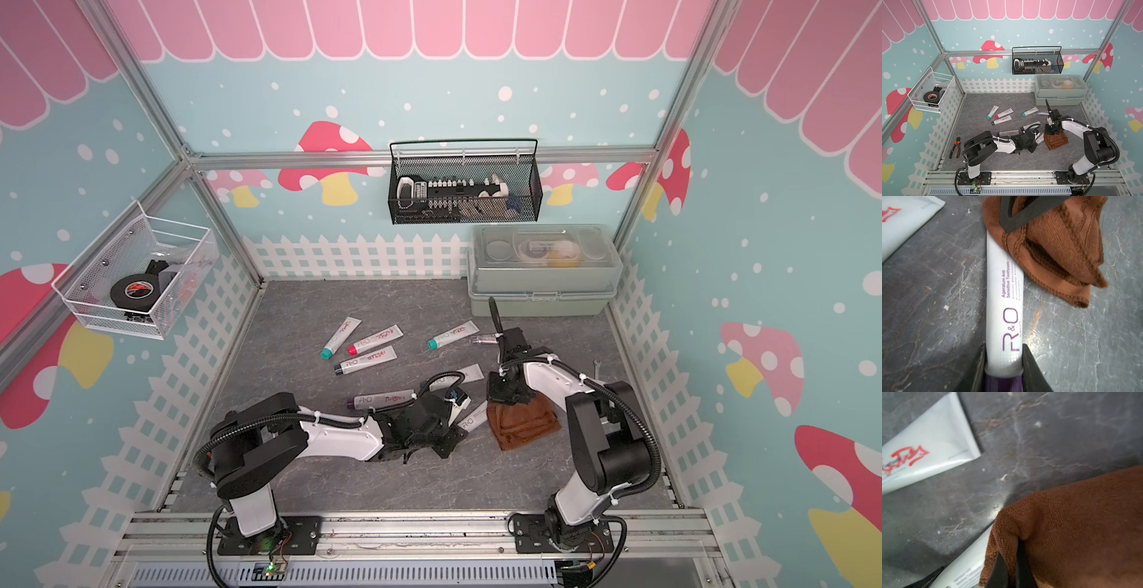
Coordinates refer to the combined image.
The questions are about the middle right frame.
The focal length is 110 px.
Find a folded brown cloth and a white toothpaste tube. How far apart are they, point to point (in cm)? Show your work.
Folded brown cloth: at (1057, 250), depth ≈ 10.0 cm
White toothpaste tube: at (1004, 297), depth ≈ 9.4 cm
Offset across the image ≈ 6.3 cm
Depth offset = 10.0 - 9.4 = 0.6 cm
Distance = √(offset across the image² + depth offset²) = √(6.3² + 0.6²) = 6.3 cm
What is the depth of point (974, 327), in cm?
10.3
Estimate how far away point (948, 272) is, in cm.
11.1
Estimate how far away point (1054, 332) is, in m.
0.121
